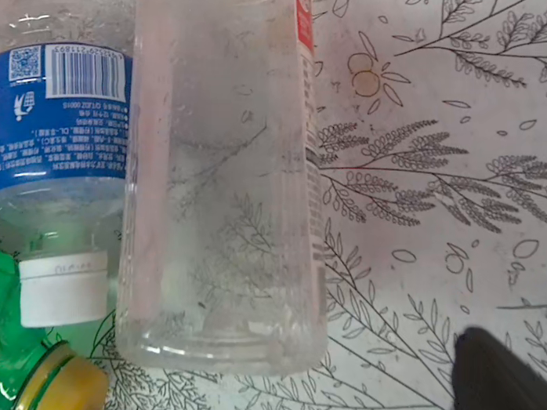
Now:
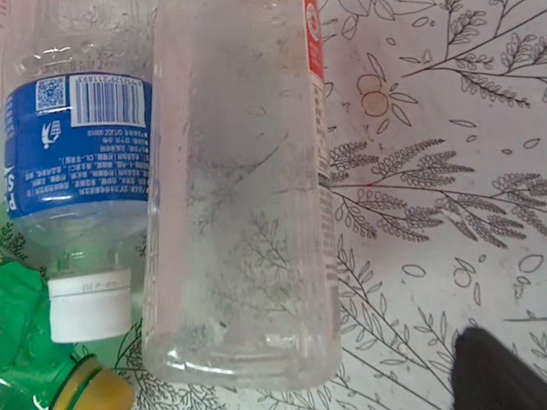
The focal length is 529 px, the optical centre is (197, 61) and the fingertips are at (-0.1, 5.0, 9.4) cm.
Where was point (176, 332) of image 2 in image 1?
[153, 317]
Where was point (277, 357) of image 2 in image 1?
[259, 342]
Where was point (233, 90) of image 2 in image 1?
[219, 67]
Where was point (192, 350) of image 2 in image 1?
[169, 334]
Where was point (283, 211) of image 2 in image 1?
[268, 194]
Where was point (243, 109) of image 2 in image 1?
[229, 87]
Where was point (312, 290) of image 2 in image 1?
[297, 276]
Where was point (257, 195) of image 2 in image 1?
[242, 177]
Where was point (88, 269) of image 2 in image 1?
[61, 250]
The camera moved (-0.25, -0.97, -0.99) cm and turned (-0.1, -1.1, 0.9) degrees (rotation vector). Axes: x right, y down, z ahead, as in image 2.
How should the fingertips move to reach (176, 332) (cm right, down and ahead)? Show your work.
Match in image 1: (153, 317)
Lens distortion: small, but non-square pixels can throw off triangulation
Estimated depth ≈ 16.0 cm
Right of the camera ≈ -0.6 cm
Down from the camera ≈ 7.7 cm
Offset = (right, down, depth) - fingertips = (-0.6, 7.7, 16.0) - (-0.1, 5.0, 9.4) = (-0.5, 2.7, 6.6) cm
Would the fingertips close on that exact spot? no
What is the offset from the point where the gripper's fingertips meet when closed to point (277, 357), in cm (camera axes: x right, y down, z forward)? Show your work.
Match in image 1: (259, 342)
Lens distortion: small, but non-square pixels can throw off triangulation
Estimated depth ≈ 15.0 cm
Right of the camera ≈ 2.3 cm
Down from the camera ≈ 7.9 cm
Offset = (right, down, depth) - fingertips = (2.3, 7.9, 15.0) - (-0.1, 5.0, 9.4) = (2.4, 2.9, 5.6) cm
Would the fingertips close on that exact spot? no
